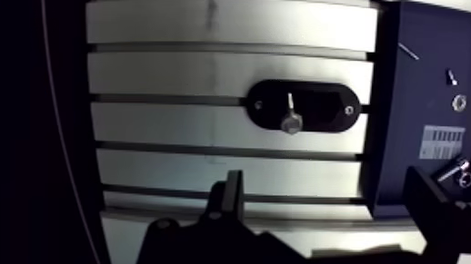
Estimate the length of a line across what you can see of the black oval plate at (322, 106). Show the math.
Real size ≈ 11.3 cm
Edges: (239, 103), (361, 111)
Size in pixels = √((361 − 239)² + (111 − 103)²) = 122 px
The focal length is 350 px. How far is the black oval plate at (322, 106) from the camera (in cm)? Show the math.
Depth = focal length × real size ÷ size in pixels = 350 × 11.3 ÷ 122 = 32.4 cm
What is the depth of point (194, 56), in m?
0.304
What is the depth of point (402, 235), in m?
0.354
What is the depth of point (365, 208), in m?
0.356
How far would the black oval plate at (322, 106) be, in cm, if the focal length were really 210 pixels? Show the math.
Depth = focal length × real size ÷ size in pixels = 210 × 11.3 ÷ 122 = 19.5 cm
